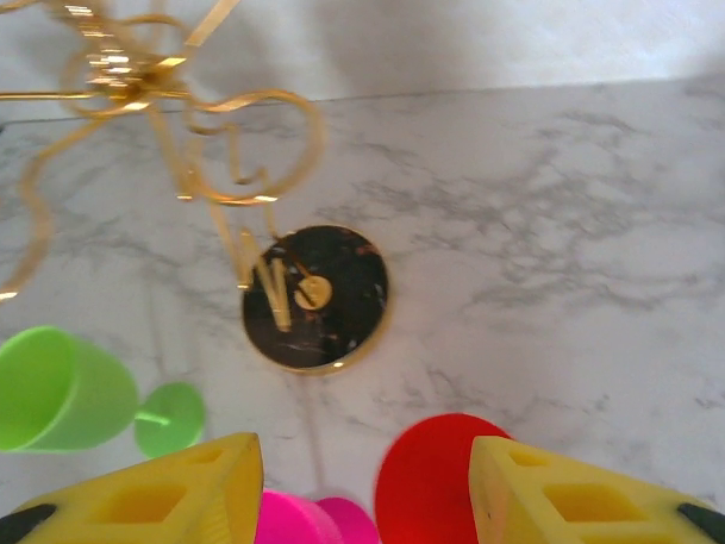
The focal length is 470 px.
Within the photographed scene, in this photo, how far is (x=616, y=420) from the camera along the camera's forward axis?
0.368 m

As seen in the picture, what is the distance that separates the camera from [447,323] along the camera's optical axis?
43.4 centimetres

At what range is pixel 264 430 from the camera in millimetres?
429

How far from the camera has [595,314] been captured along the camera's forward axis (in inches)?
16.03

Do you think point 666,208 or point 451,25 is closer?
point 666,208

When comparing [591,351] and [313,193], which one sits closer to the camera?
[591,351]

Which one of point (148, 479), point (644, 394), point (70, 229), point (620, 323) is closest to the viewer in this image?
point (148, 479)

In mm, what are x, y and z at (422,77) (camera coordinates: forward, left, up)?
(542, -69, 224)

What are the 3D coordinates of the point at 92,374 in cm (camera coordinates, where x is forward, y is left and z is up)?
(32.1, 18.7, -7.1)

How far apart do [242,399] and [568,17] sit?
48.3cm

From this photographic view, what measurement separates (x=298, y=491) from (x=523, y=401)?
0.206 metres

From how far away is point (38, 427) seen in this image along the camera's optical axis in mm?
335

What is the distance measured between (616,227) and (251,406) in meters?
0.382

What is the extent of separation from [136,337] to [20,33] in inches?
15.71

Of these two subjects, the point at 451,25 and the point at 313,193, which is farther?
the point at 313,193

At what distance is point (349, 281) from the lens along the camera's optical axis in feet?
1.486

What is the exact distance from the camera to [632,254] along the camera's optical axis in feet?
1.389

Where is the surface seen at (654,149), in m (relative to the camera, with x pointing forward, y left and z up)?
(0.463, -0.290, 0.122)

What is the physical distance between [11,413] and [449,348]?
34.1 centimetres

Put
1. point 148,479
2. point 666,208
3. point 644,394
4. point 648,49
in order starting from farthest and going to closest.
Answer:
point 648,49, point 666,208, point 644,394, point 148,479

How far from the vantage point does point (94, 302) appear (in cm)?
54.0

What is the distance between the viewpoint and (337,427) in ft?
1.363

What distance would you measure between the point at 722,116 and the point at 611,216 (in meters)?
0.158
